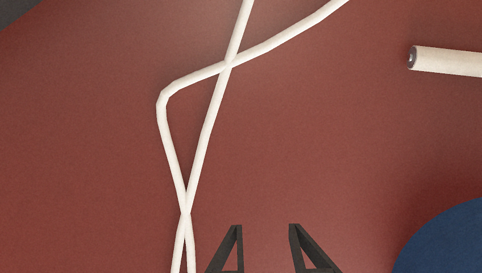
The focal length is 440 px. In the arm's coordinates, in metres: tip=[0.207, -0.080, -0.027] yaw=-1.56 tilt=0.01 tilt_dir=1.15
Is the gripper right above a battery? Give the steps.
Battery: at (444, 61)
Going straight down, the gripper lands at: (254, 145)
Error right in the picture ≈ 0.080 m
Error up in the picture ≈ 0.042 m
Picture right, in the arm's axes = (cos(yaw), sin(yaw)) = (cos(-1.56), sin(-1.56)) = (0.011, -1.000)
Picture up, in the arm's axes = (-sin(yaw), cos(yaw)) = (1.000, 0.011)
Move = error right × picture right + error up × picture up = 0.080 × (0.011, -1.000) + 0.042 × (1.000, 0.011) = (0.043, -0.080) m
Goal = tip + move = (0.207, -0.080) + (0.043, -0.080) = (0.250, -0.160) m
Distance to move = √(0.043² + (-0.080)²) = 0.091 m
Lined up (within 0.02 m)? 0.091 ≥ 0.02, so no
